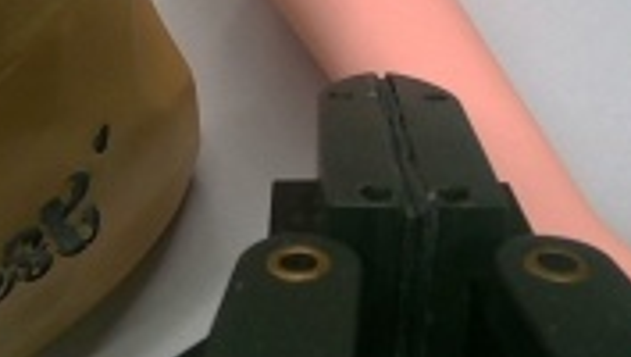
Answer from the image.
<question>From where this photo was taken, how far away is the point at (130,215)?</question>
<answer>around 0.108 meters</answer>
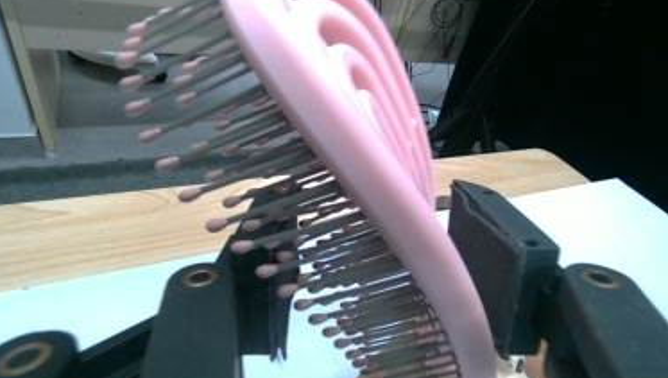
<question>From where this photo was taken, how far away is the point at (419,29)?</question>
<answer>around 1.474 meters</answer>
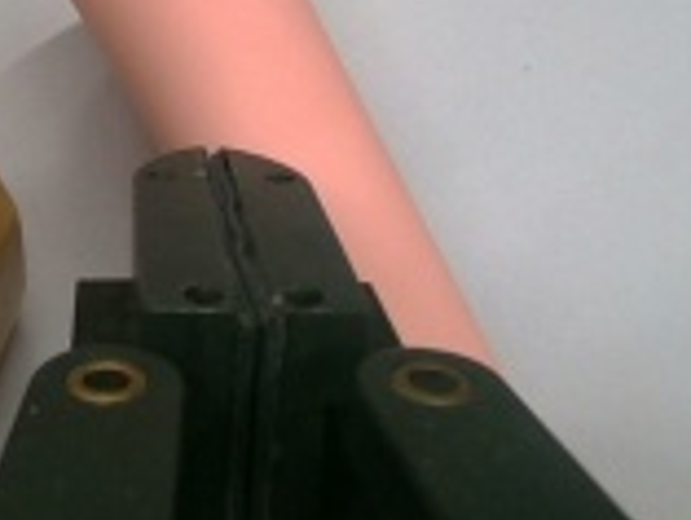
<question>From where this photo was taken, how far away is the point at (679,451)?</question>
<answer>around 0.134 meters</answer>
